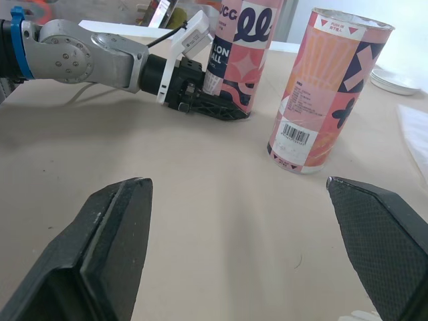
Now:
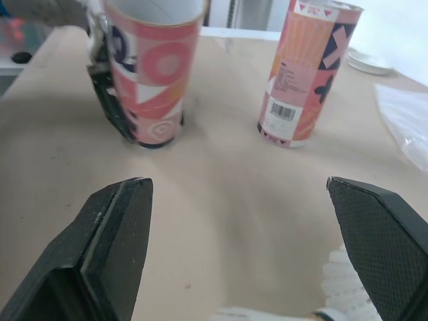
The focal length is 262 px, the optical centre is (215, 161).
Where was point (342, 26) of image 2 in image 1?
[368, 45]
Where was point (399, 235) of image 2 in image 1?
on the gripper
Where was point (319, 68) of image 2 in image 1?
[340, 90]
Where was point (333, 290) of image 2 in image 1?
out of view
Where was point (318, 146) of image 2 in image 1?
[333, 173]
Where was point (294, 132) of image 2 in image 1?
[307, 158]
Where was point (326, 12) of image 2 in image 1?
[351, 29]
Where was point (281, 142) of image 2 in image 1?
[292, 166]
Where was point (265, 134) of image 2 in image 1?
[275, 156]
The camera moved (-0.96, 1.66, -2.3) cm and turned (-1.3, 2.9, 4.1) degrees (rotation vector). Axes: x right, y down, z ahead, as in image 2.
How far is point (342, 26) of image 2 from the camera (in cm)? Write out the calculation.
Same point in image 1: (368, 45)
Lens distortion: small
Without the rotation = (368, 45) rotated by (1.3, -2.9, -4.1) degrees = (344, 31)
Disparity in y = 31 − 26 = 5 px, too small to triangulate
Estimated depth ≈ 23.1 cm
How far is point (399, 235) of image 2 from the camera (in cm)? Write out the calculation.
Same point in image 1: it moves with the camera, so can't triangulate
Estimated depth ≈ 6.5 cm
